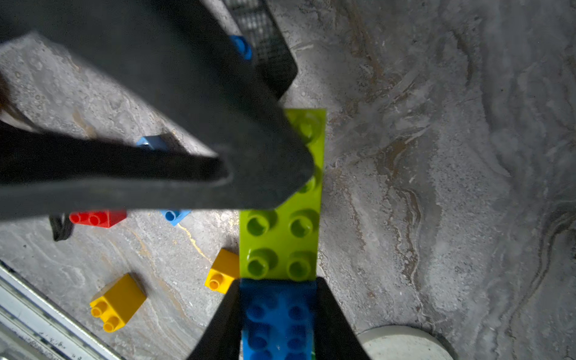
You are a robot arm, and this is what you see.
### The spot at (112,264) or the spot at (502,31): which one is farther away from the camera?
the spot at (112,264)

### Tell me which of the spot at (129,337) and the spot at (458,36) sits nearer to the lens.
the spot at (458,36)

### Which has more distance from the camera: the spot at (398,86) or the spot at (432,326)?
the spot at (432,326)

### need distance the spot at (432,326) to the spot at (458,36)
approximately 0.238 m

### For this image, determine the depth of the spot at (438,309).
approximately 0.206 m

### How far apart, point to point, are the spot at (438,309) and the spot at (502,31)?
approximately 0.221 m

